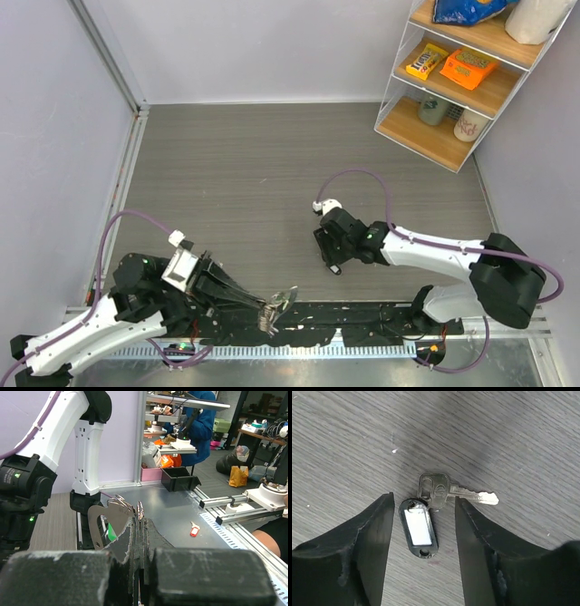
- the black tag near (417,529) fingertip range (centimeters): 3
